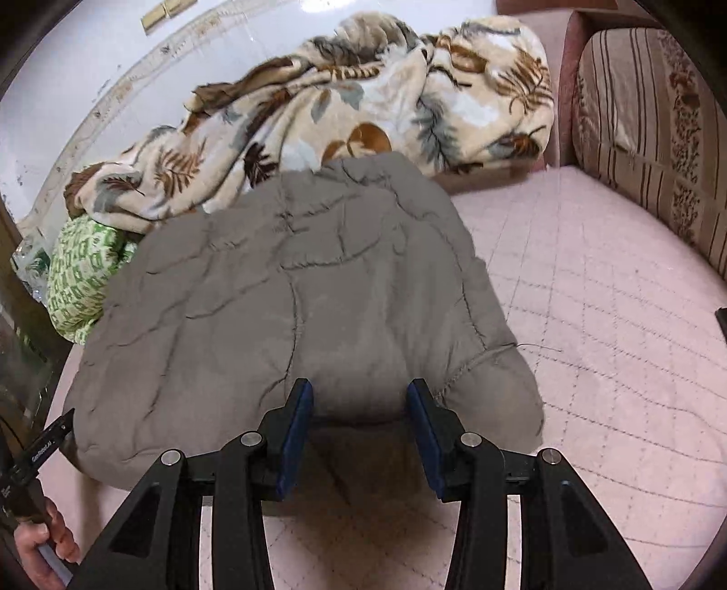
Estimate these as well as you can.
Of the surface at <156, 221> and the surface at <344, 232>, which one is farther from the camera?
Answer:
Of the surface at <344, 232> and the surface at <156, 221>, the camera is farther from the surface at <156, 221>.
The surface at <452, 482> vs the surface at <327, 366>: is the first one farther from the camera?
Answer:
No
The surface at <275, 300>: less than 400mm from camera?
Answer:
Yes
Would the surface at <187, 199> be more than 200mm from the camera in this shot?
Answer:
Yes
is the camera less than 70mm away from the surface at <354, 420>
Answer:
No
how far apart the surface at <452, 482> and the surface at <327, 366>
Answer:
The segment joining the surface at <452, 482> and the surface at <327, 366> has a length of 82mm.
